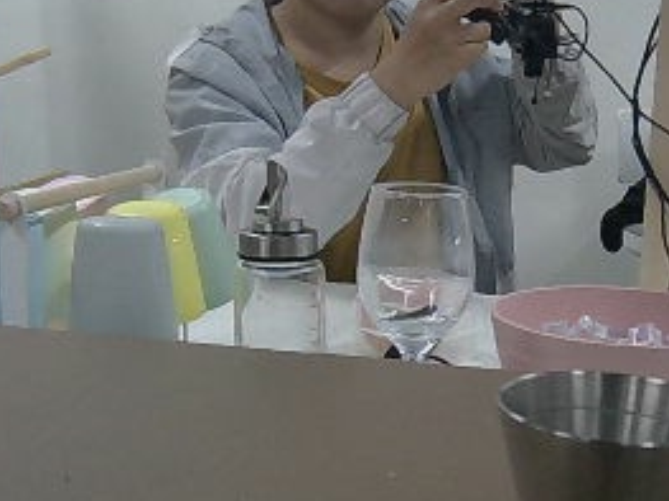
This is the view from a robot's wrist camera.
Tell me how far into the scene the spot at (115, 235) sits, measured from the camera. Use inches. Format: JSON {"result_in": 31.6}
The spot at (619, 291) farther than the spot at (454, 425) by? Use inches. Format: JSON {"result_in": 14.5}
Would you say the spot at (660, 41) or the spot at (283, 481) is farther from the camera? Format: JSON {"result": "spot at (660, 41)"}
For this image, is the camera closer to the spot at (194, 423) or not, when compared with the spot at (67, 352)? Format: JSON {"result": true}
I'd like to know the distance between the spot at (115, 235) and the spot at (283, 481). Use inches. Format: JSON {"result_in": 13.4}
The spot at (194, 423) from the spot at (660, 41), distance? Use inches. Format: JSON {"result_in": 32.1}
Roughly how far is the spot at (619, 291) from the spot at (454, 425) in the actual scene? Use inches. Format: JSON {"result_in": 16.2}
